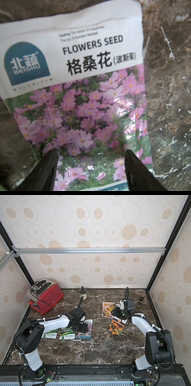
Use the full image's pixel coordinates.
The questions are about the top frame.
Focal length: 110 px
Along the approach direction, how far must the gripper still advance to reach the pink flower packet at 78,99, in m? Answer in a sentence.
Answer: Only counting the approach direction, the pink flower packet at 78,99 is forward of the fingertip plane by 0.012 m.
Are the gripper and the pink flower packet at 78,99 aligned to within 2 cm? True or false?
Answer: false
